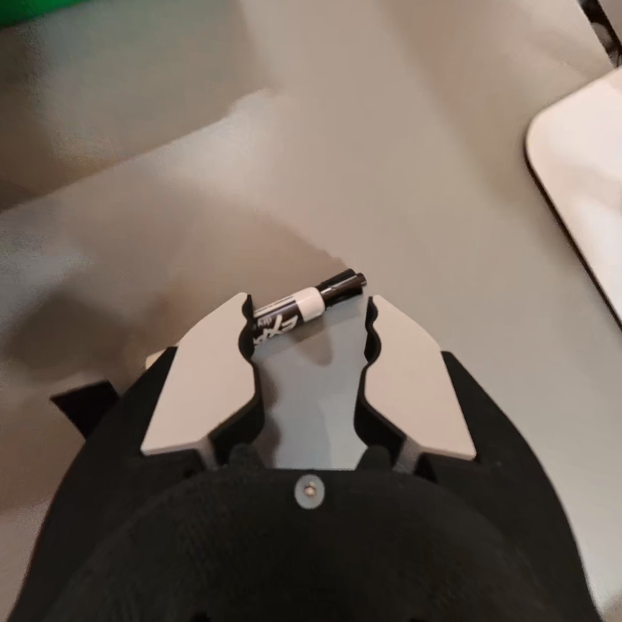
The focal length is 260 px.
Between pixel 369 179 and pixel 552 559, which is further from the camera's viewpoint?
pixel 369 179

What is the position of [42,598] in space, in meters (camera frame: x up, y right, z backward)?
(-0.045, -0.042, -0.041)

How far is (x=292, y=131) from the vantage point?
0.527ft

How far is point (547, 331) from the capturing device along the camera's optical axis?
17.8 centimetres

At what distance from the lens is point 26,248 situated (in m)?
0.136

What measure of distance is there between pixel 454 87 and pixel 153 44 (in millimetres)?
191

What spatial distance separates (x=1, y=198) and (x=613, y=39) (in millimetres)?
426

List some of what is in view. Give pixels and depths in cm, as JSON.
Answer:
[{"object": "black marker", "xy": [303, 307], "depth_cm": 14.1}, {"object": "white board", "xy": [579, 175], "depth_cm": 18.4}, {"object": "grey table", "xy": [303, 168], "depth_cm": 16.0}]

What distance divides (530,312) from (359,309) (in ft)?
0.395

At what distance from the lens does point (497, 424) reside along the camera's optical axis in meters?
0.068

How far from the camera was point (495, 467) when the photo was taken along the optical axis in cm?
5.9

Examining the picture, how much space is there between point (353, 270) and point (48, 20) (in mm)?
217

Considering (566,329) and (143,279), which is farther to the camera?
(566,329)

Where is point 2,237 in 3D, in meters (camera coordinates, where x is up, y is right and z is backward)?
(0.038, -0.160, -0.135)

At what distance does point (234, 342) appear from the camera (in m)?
0.094

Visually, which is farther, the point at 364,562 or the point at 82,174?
the point at 82,174

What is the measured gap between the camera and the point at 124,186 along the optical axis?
14.5cm

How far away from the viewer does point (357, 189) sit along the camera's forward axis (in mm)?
165
